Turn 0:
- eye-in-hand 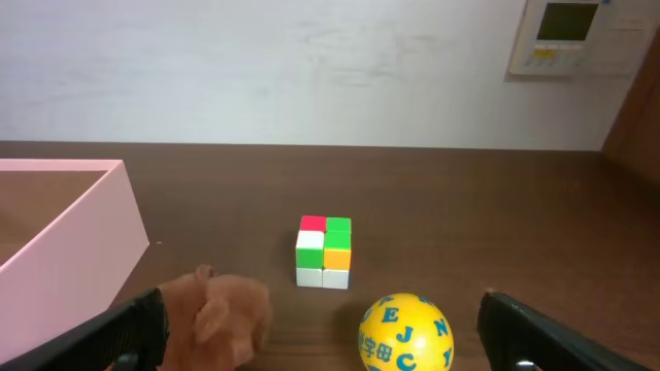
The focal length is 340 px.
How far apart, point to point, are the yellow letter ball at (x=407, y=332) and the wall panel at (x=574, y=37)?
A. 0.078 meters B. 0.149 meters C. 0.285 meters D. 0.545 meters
D
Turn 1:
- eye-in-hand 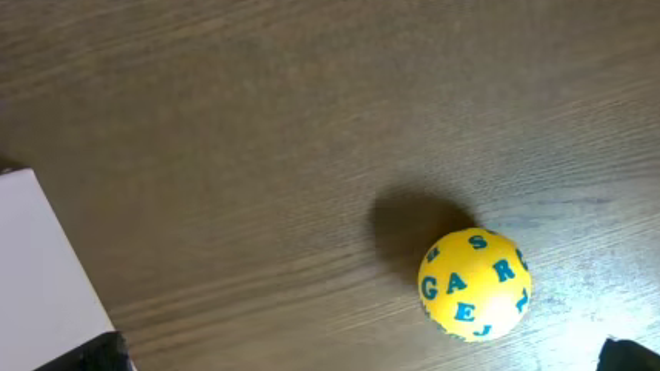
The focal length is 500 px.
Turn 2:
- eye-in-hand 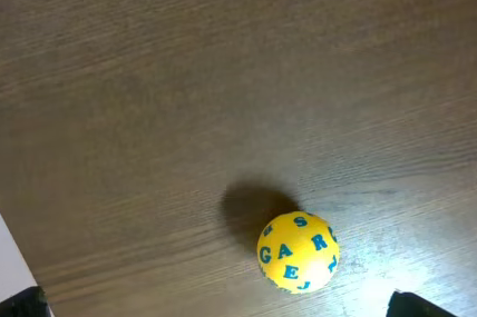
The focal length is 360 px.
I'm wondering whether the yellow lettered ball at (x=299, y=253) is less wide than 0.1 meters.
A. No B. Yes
B
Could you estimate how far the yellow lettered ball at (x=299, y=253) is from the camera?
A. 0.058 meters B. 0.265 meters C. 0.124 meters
B
